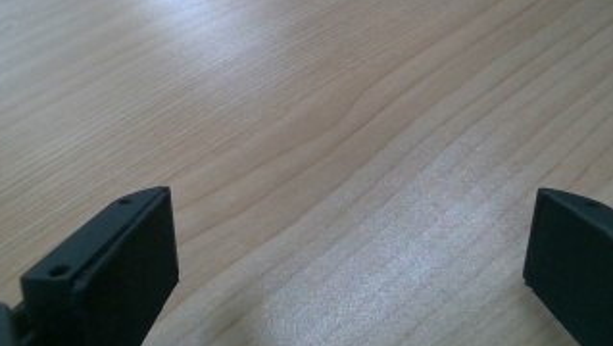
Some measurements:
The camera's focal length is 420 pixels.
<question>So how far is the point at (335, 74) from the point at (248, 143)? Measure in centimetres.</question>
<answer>4.3 centimetres</answer>
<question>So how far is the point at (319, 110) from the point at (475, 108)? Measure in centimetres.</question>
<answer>5.3 centimetres</answer>
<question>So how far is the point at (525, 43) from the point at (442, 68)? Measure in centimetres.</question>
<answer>3.2 centimetres</answer>
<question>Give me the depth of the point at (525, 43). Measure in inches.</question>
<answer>5.9 inches</answer>
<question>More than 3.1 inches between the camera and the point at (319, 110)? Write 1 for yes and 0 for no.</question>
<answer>1</answer>
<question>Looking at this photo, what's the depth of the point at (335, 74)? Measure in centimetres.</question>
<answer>16.0 centimetres</answer>
